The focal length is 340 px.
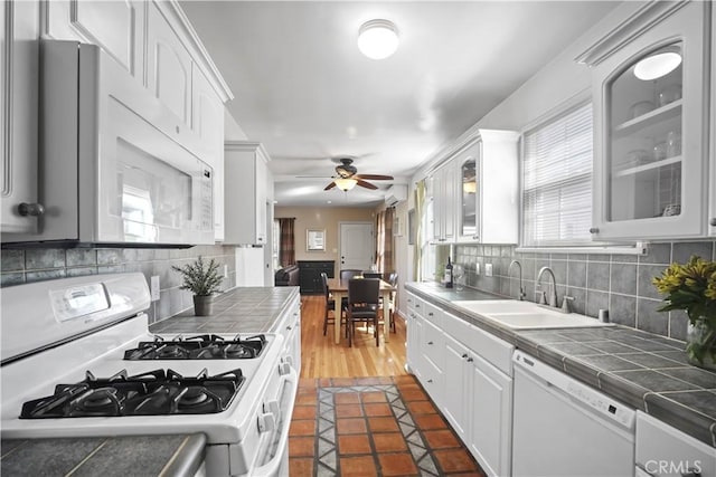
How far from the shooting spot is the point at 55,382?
91 cm

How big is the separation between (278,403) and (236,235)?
1.98m

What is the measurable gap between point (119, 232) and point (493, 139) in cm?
236

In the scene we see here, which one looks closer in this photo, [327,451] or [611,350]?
[611,350]

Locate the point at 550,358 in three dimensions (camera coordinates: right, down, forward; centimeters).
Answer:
(71, 44, 126)

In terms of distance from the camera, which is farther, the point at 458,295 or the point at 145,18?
the point at 458,295

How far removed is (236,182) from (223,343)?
1.83 m

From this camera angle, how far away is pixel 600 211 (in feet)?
4.59

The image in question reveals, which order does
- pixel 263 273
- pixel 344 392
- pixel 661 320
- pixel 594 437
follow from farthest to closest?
pixel 263 273, pixel 344 392, pixel 661 320, pixel 594 437

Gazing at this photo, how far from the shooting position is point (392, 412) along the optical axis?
259cm

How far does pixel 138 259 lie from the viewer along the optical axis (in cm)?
157

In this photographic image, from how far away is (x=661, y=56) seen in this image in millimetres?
1173

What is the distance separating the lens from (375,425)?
2.41 meters

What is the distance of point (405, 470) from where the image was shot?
1928mm

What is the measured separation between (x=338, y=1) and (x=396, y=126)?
1.75m

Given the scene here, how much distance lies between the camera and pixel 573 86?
193cm

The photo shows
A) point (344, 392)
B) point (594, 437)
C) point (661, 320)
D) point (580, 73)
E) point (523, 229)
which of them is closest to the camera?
point (594, 437)

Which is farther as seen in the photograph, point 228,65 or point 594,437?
point 228,65

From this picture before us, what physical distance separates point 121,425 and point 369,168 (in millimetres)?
4528

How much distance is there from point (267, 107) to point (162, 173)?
1.91 metres

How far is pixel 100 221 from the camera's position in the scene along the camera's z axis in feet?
2.55

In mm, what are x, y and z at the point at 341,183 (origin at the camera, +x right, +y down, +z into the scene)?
(-206, -695, 4328)

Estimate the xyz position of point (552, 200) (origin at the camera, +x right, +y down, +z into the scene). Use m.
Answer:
(1.25, -0.24, 2.19)
